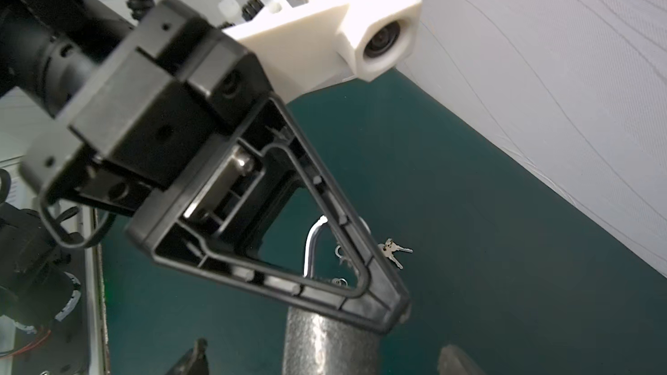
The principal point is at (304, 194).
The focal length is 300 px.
<question>With axes x right, y down, z forward, give the vector in centimeters that goes from the camera to the padlock.</question>
<answer>0.2, 4.8, 9.4</answer>
